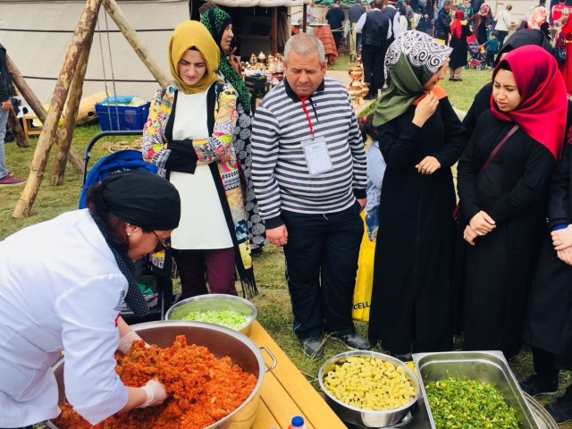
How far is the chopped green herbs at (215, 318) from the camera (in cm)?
294.5
